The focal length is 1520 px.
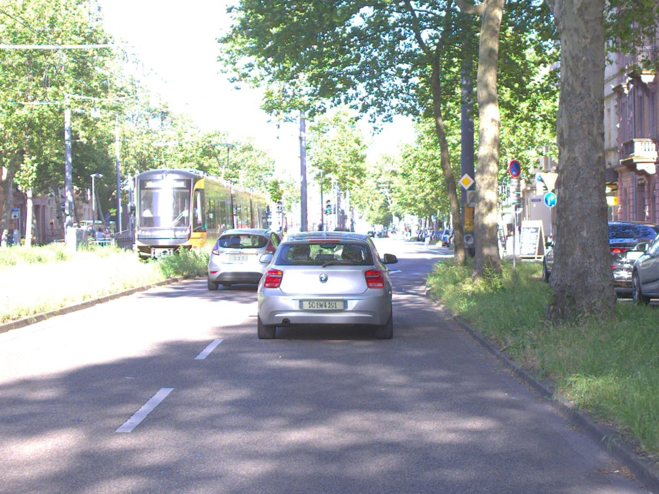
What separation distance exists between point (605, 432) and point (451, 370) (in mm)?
5294

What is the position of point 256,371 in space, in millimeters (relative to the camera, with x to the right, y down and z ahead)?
(-769, 1299, 16033)

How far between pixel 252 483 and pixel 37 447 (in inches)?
81.7

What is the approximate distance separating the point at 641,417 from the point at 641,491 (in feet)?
5.10

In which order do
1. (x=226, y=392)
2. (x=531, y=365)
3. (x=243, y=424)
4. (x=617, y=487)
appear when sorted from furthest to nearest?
(x=531, y=365)
(x=226, y=392)
(x=243, y=424)
(x=617, y=487)

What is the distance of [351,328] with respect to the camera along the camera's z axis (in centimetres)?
1877

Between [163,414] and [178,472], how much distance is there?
300 cm

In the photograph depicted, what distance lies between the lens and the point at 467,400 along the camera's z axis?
1343cm

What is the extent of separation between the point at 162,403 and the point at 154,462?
11.0 ft

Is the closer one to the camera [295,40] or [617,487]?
[617,487]

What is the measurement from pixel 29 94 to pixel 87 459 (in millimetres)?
54175

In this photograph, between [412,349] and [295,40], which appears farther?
[295,40]

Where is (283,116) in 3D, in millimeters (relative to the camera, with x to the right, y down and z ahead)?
(-1917, -5400, 63292)

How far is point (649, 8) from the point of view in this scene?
37.3m

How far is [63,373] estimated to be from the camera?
1586cm

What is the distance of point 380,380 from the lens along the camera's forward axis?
15145 millimetres

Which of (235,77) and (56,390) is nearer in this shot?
(56,390)

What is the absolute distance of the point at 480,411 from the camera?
1267cm

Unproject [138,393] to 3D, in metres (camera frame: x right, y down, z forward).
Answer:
(-1.76, 1.34, 14.08)

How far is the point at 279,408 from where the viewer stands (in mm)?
12946

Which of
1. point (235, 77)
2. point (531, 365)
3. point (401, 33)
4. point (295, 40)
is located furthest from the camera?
point (235, 77)

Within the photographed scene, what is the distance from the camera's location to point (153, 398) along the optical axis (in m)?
13.5

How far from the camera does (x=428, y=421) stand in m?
12.0
